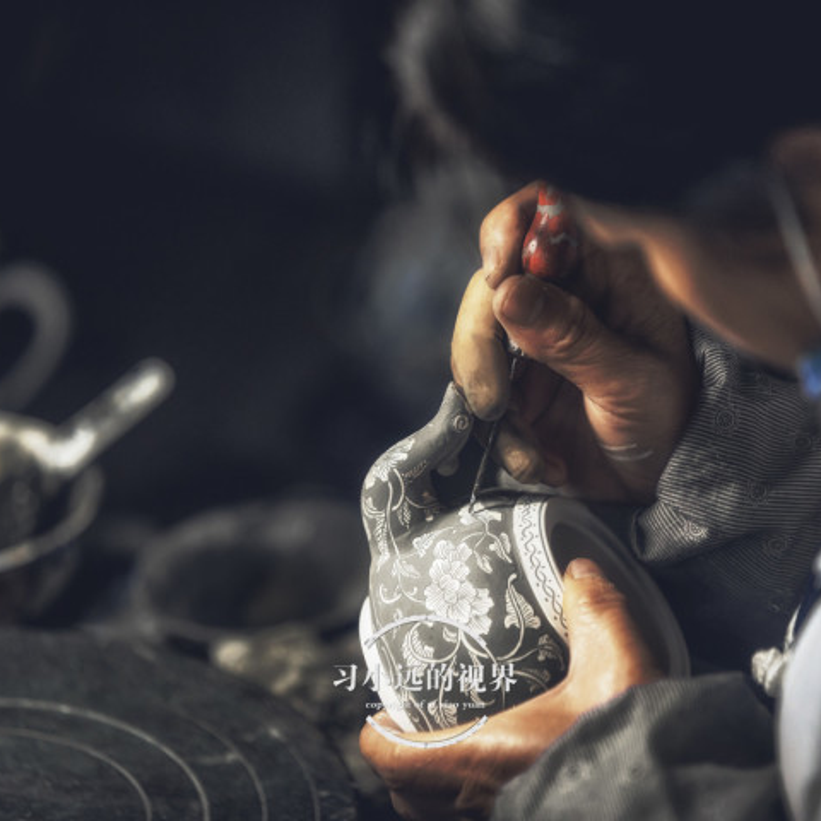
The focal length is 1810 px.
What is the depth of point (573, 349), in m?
0.577
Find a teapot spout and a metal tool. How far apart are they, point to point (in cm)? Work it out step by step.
Teapot spout: at (413, 474), depth ≈ 61.2 cm
Metal tool: at (548, 265), depth ≈ 57.9 cm
Difference in the image plane ≈ 8.0 cm
Depth difference = 61.2 - 57.9 = 3.3 cm
Straight-line distance = √(difference in the image plane² + depth difference²) = √(8.0² + 3.3²) = 8.7 cm
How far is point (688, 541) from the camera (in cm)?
59.5
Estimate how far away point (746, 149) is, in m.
0.530
